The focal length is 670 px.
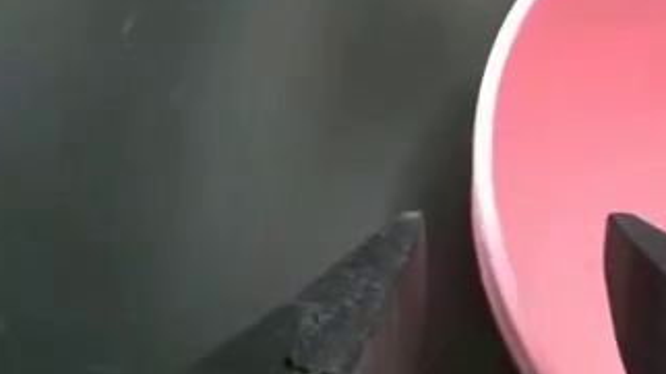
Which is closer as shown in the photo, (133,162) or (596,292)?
(596,292)

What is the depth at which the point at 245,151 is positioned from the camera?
19.9 cm

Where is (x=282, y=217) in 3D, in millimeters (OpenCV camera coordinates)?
(-13, 8, 193)

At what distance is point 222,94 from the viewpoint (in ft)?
0.670

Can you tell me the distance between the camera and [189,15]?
0.212 metres

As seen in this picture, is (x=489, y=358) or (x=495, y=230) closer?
(x=495, y=230)

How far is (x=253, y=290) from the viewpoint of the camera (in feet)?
0.614

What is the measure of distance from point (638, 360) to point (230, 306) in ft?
0.391

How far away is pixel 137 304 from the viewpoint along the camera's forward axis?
0.185m

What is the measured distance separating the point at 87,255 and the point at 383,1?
11.4 cm

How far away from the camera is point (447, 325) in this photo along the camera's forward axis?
18.6 cm

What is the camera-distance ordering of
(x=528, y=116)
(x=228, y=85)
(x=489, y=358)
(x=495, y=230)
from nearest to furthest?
1. (x=495, y=230)
2. (x=528, y=116)
3. (x=489, y=358)
4. (x=228, y=85)

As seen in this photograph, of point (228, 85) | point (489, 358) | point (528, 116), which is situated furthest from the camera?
point (228, 85)

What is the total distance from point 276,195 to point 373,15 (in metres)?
0.067

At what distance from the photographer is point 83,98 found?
0.202 metres

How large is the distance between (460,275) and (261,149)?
0.067 m

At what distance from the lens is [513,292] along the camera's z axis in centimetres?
11.4

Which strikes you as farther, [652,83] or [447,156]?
[447,156]

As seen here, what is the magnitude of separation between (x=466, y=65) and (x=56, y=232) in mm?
125

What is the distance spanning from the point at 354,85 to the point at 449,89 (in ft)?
0.098

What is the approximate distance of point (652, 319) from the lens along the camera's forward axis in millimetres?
81

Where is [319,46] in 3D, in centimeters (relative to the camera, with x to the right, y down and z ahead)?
(-0.4, -4.4, 21.1)

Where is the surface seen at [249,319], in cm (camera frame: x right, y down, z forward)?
(-2.1, 3.4, 18.5)
